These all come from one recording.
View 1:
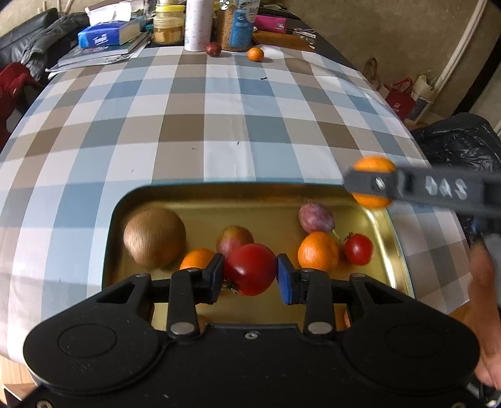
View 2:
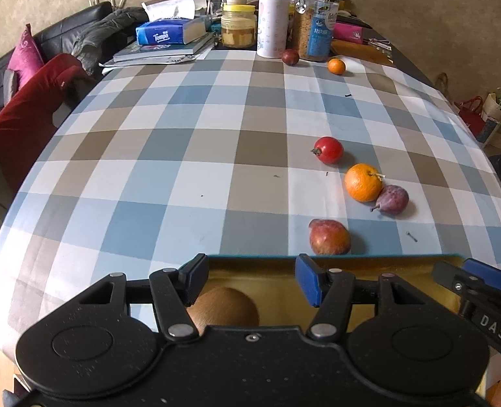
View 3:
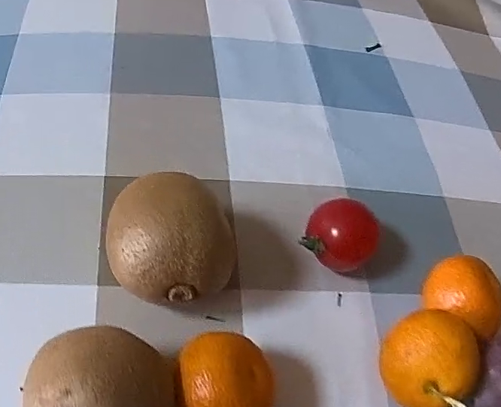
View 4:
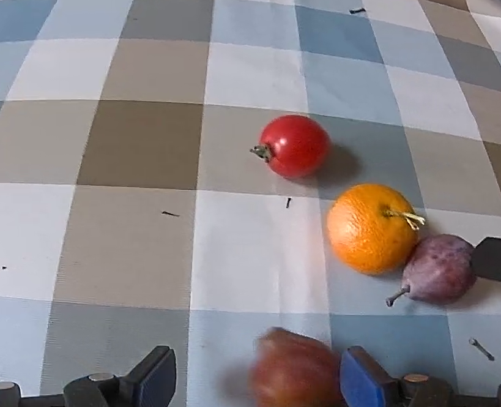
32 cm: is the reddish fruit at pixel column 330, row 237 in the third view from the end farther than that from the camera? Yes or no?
no
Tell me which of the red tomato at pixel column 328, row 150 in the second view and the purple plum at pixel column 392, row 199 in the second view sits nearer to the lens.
purple plum
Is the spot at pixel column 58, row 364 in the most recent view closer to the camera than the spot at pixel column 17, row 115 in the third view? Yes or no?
yes
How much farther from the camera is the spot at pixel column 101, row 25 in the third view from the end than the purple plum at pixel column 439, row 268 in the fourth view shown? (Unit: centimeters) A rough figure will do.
36
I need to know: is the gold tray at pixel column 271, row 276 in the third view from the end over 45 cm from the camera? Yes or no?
no
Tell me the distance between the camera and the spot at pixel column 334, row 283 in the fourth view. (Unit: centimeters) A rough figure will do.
21
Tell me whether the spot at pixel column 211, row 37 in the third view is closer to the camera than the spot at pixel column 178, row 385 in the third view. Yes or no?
no
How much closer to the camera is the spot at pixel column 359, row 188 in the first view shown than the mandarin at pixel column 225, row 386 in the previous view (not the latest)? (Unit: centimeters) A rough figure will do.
4
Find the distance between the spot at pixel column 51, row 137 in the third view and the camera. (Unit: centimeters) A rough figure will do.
28
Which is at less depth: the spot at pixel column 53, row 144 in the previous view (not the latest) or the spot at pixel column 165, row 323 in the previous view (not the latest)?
spot at pixel column 165, row 323 in the previous view (not the latest)
